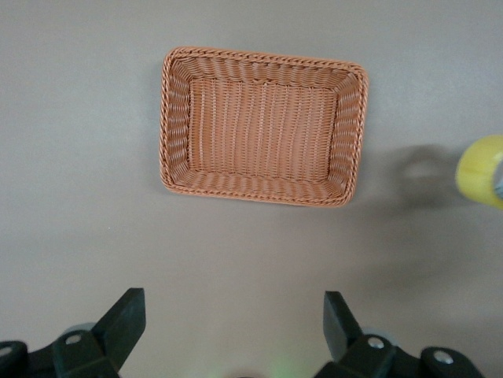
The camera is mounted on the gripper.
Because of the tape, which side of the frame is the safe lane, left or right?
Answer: Left.
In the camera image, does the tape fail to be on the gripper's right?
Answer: No.
